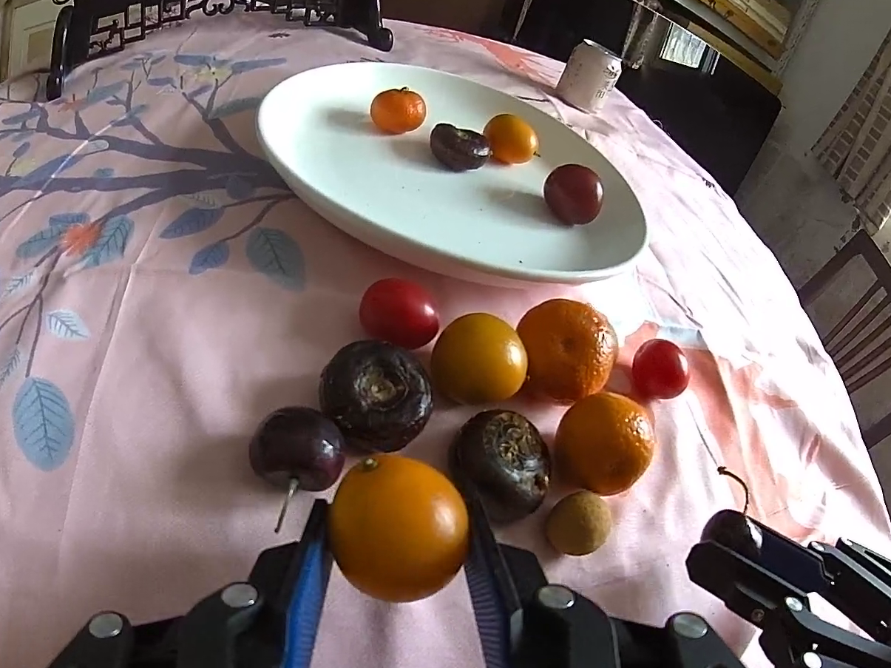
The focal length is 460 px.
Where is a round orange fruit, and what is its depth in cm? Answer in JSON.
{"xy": [397, 524], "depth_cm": 10.0}
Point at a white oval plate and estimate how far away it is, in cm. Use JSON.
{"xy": [397, 206], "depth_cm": 23.3}
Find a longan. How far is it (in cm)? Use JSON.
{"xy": [577, 521], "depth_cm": 14.7}
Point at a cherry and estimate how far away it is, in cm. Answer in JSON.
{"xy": [297, 447], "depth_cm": 13.6}
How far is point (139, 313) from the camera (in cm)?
17.1
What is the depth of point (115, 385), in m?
0.153
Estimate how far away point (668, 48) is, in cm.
168.4
